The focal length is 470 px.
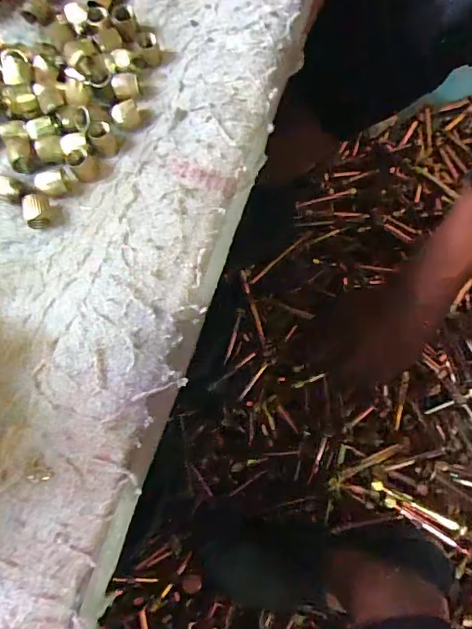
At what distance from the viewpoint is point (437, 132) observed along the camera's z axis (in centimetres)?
79.3

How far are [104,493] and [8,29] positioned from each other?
0.25 meters

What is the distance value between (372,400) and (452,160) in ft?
1.41

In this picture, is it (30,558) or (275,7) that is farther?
(275,7)

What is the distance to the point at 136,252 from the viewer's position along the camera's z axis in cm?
20.8

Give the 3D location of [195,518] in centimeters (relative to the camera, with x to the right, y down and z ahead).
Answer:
(-4.9, 24.4, 56.1)

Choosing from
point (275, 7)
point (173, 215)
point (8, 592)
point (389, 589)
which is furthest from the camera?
point (389, 589)

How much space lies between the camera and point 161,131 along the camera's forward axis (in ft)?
0.74

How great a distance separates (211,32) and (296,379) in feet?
1.33

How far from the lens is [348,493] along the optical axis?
53.4 centimetres

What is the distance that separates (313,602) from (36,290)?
0.49m

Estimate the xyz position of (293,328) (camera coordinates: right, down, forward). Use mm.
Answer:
(71, 17, 582)

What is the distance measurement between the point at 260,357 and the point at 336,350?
0.09 meters

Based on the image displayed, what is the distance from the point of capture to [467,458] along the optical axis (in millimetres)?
552

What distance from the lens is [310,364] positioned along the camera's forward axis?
57.2cm

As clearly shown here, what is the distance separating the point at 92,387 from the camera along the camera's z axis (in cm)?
19.0

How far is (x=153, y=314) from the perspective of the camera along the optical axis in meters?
0.20

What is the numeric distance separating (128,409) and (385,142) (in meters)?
0.74

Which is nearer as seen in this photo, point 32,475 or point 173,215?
point 32,475

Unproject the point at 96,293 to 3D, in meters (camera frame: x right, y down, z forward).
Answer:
(-0.060, -0.009, 0.201)

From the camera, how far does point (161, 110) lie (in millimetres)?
233

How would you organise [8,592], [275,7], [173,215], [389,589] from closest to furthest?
[8,592]
[173,215]
[275,7]
[389,589]

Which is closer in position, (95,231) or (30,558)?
(30,558)
